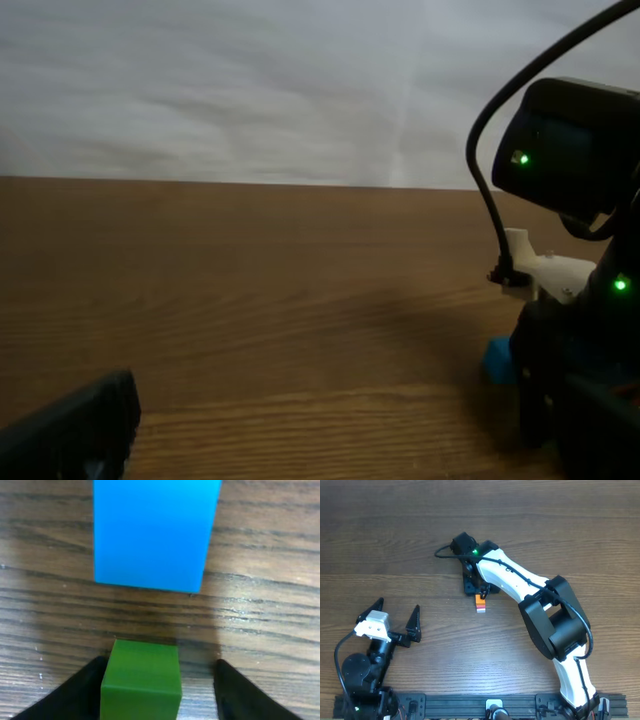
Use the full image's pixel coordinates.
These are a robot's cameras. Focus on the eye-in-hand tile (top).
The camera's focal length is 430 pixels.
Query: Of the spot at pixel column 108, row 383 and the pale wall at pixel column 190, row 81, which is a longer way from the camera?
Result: The pale wall at pixel column 190, row 81 is more distant.
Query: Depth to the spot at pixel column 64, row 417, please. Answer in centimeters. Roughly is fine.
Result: 8 centimeters, roughly.
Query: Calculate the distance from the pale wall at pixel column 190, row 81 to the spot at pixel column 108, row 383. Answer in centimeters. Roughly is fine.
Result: Somewhere around 54 centimeters.
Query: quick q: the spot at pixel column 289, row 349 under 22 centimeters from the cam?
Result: Nope.
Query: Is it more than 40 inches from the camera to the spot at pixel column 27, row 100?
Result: Nope.
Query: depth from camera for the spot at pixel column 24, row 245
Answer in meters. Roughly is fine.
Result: It's roughly 0.44 meters from the lens.
